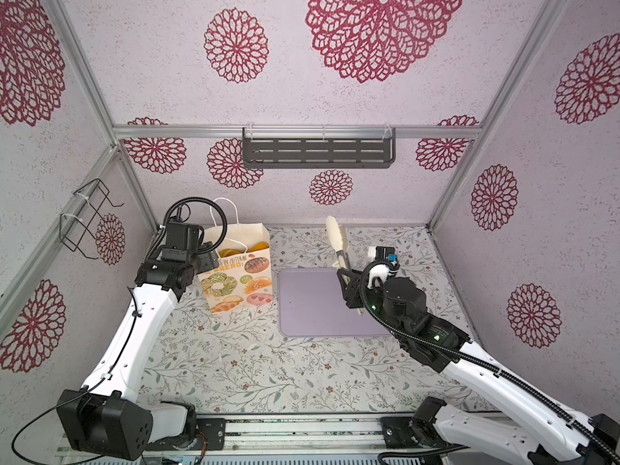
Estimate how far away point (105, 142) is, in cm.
94.2
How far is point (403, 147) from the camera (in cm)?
101.6
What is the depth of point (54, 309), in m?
0.735
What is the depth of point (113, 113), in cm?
91.4
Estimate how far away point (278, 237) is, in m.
1.213
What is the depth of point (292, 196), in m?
1.175
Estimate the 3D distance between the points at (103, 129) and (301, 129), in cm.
61.9
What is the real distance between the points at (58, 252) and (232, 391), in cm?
57.1
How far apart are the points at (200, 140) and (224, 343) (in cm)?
67.1
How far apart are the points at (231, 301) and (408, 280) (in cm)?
57.2
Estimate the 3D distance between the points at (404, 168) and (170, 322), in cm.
98.8
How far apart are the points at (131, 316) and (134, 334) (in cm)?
3.2
